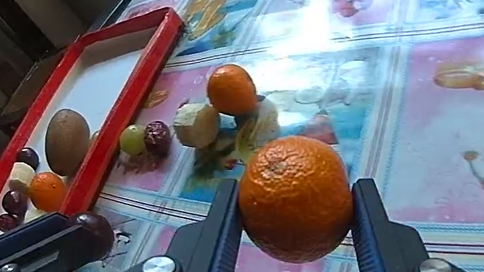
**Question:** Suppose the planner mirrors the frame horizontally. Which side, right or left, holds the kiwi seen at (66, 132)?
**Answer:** Right

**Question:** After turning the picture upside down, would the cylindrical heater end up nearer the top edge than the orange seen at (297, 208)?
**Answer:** No

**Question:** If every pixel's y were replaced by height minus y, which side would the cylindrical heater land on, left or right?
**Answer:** Left

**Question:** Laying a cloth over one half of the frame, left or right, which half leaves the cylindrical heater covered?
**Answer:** Left

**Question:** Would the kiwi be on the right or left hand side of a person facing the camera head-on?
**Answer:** Right

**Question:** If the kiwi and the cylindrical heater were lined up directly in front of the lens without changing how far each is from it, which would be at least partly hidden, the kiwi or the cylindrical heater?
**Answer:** The cylindrical heater

